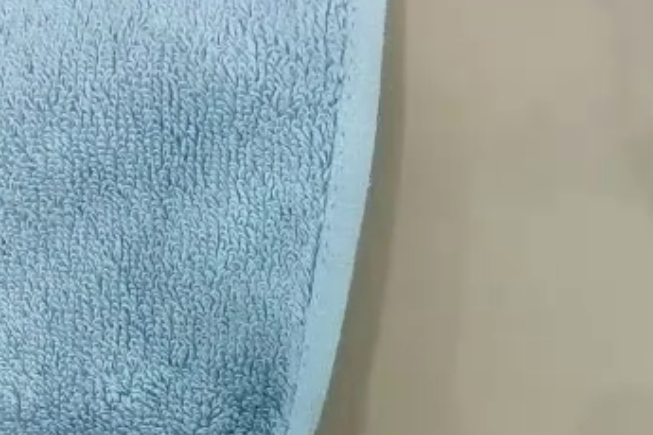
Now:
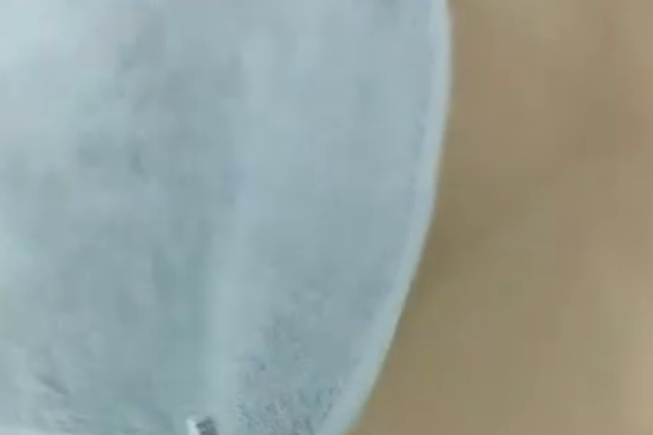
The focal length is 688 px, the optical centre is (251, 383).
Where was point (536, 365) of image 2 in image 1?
[650, 338]
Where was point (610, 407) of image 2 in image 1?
out of view
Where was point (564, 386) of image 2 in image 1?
out of view
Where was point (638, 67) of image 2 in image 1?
out of view
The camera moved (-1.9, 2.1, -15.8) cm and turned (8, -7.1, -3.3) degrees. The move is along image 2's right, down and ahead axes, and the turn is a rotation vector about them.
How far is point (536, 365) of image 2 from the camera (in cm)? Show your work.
Match in image 1: (650, 338)
Lens distortion: too large to triangulate
Depth ≈ 28.1 cm
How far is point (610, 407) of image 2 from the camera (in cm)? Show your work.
Match in image 1: out of view, so can't triangulate
Depth ≈ 27.8 cm
